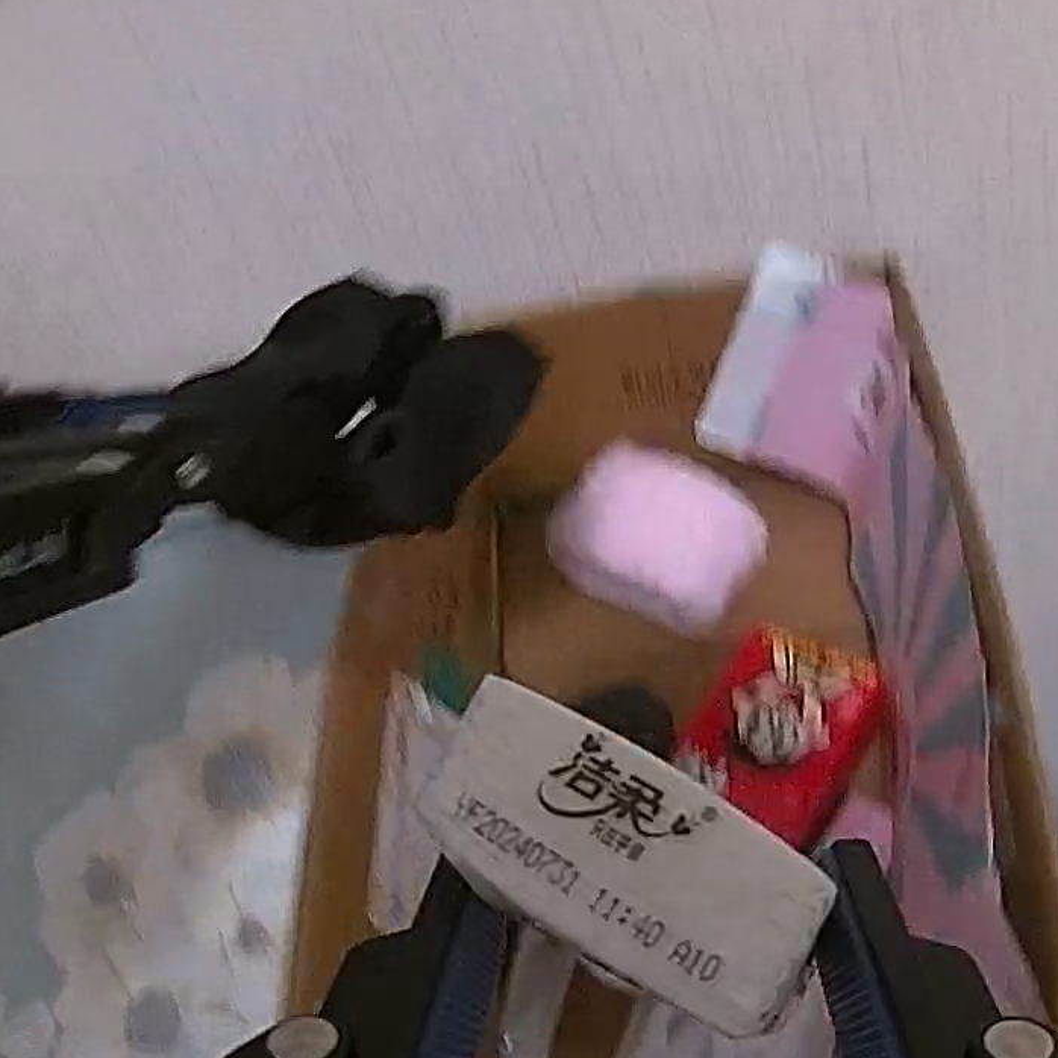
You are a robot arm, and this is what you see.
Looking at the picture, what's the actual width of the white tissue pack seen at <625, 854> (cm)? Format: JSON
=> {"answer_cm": 2.3}
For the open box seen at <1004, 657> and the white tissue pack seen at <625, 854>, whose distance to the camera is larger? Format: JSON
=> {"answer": "open box"}
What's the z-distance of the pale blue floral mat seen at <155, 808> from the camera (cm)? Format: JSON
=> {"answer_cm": 33.3}
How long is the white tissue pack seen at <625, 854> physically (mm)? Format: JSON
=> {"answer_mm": 48}
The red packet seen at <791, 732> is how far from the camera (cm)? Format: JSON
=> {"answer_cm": 28.3}
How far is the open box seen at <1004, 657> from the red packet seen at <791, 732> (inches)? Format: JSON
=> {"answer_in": 3.6}
